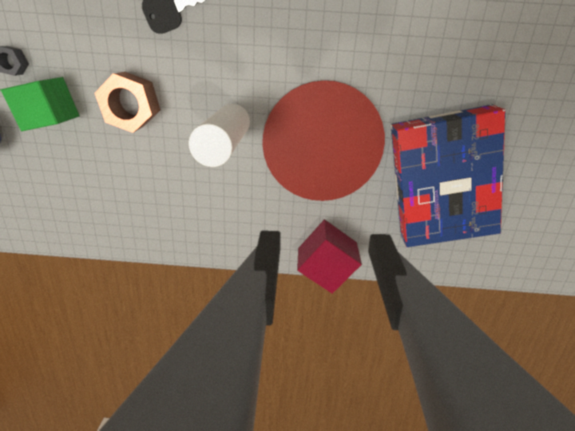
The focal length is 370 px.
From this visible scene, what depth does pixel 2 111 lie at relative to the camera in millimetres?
314

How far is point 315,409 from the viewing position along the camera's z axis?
151.0 cm

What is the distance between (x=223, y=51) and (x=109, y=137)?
0.405 ft

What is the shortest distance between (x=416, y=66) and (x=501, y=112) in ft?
0.23

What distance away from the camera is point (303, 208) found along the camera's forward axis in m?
0.34

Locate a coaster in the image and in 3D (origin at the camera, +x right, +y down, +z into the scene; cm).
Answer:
(323, 140), at (3.0, -6.1, 30.6)

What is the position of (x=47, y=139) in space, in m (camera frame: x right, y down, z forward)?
(-0.208, -0.066, 0.322)

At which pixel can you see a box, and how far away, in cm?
(450, 175), 29.3 cm

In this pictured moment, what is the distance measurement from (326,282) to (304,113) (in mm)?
143

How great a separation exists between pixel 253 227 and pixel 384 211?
0.12m

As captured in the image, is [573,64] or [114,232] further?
[114,232]

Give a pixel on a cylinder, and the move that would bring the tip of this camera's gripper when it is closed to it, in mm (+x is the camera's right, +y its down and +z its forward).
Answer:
(219, 135), offset (-56, -59, 99)

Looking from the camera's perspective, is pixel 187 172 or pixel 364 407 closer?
pixel 187 172

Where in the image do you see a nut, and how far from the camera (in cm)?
(115, 106), 29.6 cm

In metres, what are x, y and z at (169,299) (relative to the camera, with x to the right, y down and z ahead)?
(-0.412, 0.295, 1.304)

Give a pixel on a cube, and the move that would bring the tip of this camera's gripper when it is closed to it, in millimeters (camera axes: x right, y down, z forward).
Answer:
[41, 103], offset (-197, -93, 144)

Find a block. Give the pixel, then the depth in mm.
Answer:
[328, 256], 313 mm

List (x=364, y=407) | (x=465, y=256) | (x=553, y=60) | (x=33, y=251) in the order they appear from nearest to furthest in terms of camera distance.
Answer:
(x=553, y=60)
(x=465, y=256)
(x=33, y=251)
(x=364, y=407)

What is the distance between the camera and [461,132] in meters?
0.28

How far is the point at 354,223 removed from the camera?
0.34 m

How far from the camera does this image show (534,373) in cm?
136.5

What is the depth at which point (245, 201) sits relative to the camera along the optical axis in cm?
33.8

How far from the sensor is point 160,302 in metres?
1.31
